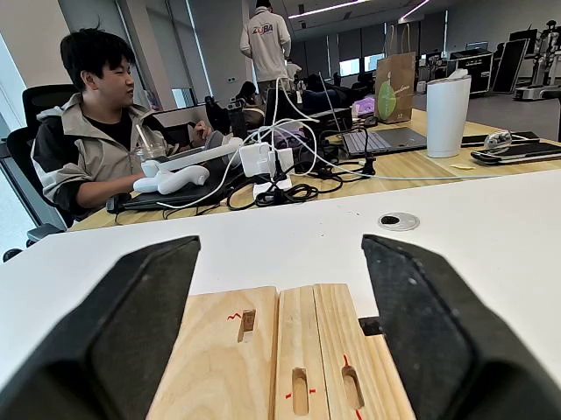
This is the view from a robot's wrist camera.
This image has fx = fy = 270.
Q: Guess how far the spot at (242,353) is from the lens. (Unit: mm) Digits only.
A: 215
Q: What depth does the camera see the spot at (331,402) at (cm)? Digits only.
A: 17.5
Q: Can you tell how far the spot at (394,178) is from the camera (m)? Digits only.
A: 0.578
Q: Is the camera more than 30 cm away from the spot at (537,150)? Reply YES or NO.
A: YES
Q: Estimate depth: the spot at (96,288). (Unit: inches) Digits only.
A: 2.5
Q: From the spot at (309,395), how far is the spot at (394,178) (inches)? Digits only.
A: 20.0
